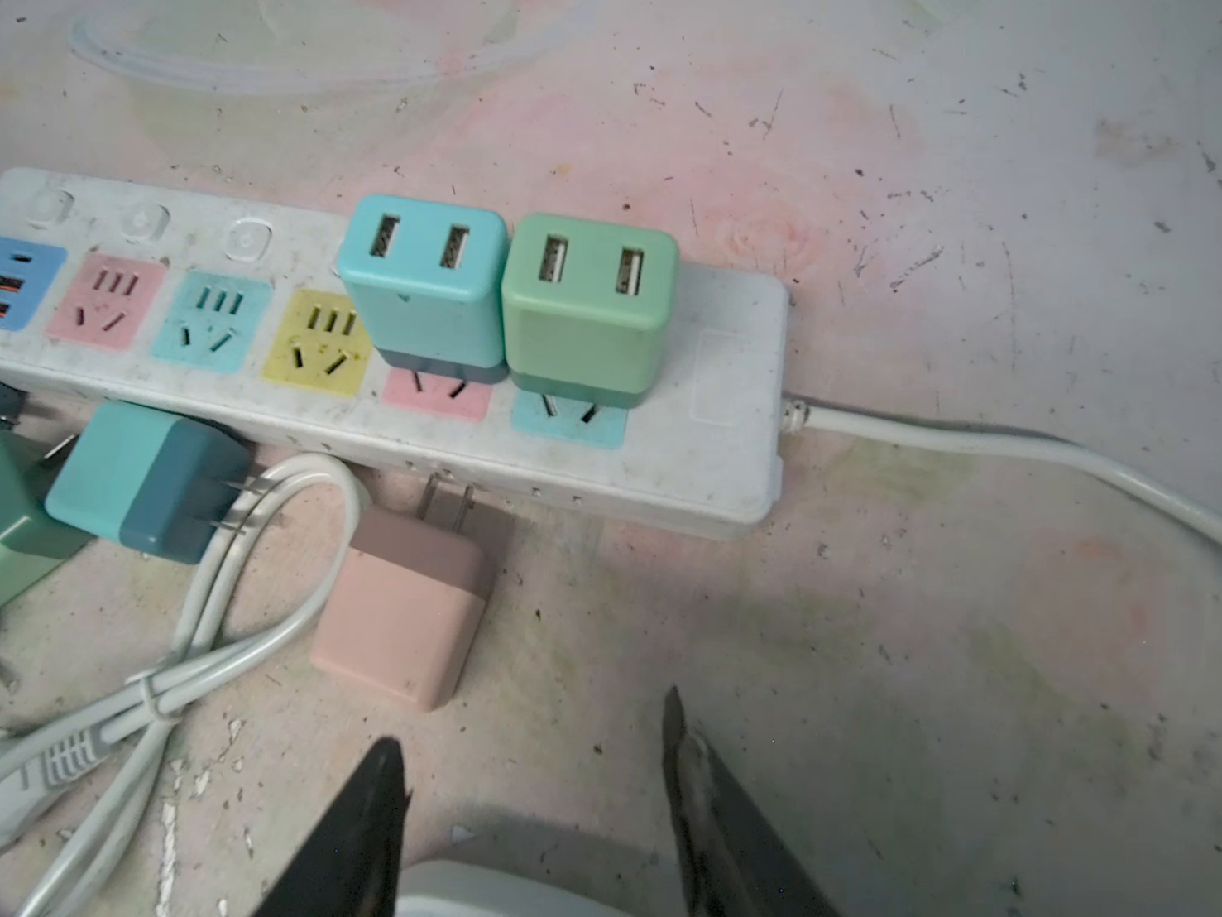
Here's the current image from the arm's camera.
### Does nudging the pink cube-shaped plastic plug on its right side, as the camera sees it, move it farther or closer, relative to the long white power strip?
farther

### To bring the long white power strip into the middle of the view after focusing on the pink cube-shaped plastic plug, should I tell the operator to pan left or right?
right

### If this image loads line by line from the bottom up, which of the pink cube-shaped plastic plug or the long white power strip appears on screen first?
the pink cube-shaped plastic plug

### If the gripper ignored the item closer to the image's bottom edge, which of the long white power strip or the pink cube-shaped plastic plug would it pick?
the long white power strip

